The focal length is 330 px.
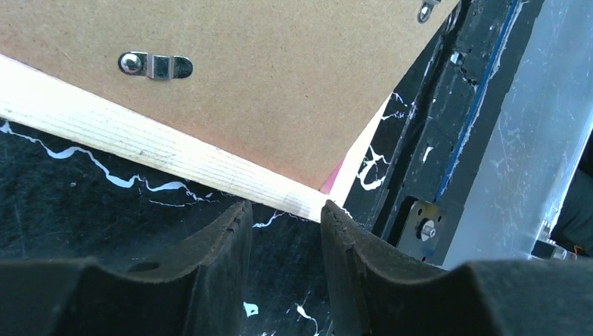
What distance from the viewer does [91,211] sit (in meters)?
0.12

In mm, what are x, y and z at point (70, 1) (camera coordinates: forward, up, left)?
(95, 50, 68)

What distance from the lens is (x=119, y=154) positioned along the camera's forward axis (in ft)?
0.40

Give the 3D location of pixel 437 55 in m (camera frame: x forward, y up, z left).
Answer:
(0.244, 0.084, -0.105)

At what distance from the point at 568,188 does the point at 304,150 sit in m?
0.79

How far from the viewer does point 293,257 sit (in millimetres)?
198

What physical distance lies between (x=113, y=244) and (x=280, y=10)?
0.12 m

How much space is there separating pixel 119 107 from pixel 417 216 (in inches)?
9.76

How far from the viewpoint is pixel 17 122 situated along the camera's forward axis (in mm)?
100

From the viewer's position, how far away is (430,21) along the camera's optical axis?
199 mm

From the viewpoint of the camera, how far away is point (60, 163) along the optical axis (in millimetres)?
111

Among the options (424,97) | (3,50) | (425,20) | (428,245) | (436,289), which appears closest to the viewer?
(436,289)

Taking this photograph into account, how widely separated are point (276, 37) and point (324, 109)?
0.05 meters

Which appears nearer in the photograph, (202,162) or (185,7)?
(185,7)

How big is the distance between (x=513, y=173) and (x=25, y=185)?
1.558 ft

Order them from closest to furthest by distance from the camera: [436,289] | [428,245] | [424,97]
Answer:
1. [436,289]
2. [424,97]
3. [428,245]

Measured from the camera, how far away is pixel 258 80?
0.14 meters

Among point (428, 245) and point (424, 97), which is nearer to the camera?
point (424, 97)

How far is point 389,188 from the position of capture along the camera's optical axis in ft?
0.82

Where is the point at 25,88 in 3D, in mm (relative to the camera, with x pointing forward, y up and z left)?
(98, 24, 83)

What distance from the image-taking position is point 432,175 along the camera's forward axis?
0.28 metres
